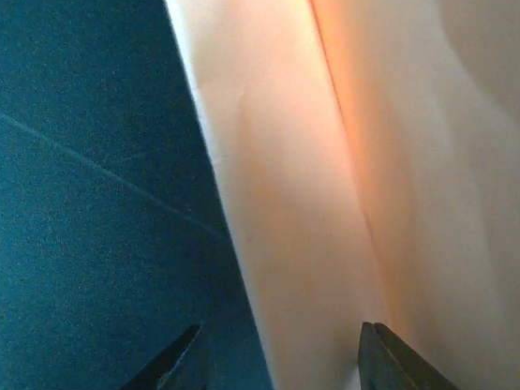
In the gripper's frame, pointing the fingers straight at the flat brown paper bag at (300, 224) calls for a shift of 0.3 cm to the right and 2.3 cm up.
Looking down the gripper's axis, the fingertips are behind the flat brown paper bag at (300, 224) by 2.3 cm.
